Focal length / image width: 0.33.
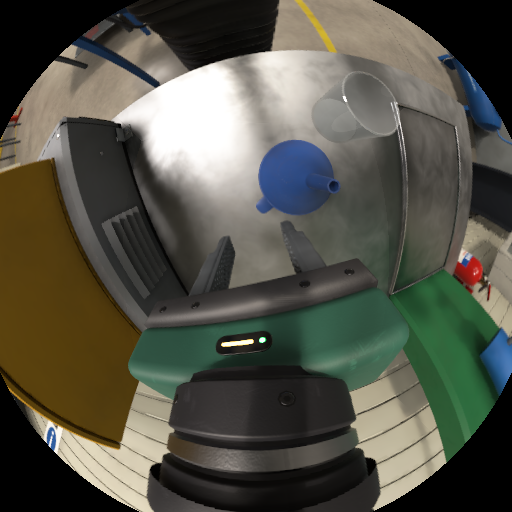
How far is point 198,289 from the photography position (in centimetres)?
10.4

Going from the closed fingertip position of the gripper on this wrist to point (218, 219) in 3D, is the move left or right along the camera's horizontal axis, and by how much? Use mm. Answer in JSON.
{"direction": "left", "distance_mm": 60}

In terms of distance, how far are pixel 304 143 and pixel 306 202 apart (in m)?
0.087

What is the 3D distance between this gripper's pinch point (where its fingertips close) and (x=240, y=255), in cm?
11.0

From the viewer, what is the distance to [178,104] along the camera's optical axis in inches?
6.43

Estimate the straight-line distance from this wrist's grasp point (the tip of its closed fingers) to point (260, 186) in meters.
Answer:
0.091

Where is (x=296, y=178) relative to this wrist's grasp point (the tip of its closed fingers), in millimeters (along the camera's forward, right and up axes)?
(-12, 44, 68)

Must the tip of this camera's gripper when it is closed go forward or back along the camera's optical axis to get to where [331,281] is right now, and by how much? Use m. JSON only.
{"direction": "back", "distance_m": 0.121}

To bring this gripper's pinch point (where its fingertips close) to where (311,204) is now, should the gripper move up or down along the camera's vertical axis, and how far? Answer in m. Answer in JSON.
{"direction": "up", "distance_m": 0.051}

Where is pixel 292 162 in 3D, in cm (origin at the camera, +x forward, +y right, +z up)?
(17.7, 4.3, 11.1)

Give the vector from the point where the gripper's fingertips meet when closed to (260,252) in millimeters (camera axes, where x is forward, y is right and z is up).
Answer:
(103, 7, -13)

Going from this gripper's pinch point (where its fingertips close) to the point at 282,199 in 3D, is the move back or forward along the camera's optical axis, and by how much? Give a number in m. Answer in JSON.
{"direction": "forward", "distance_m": 0.031}

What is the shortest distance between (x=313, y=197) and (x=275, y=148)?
3.42 inches

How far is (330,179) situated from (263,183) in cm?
12.1

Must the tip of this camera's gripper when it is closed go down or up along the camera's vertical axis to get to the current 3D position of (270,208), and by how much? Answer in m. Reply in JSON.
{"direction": "up", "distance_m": 0.053}

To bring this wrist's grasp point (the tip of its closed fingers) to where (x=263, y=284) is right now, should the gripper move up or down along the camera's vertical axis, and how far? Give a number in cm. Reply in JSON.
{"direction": "down", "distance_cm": 3.2}

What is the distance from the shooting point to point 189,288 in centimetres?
32.5

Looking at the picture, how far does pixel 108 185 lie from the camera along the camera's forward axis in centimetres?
15.6

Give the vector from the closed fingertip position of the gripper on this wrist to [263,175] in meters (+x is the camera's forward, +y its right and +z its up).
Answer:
(0.029, 0.009, 0.091)

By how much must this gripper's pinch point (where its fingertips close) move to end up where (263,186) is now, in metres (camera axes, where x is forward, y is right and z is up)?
(0.039, 0.009, 0.078)
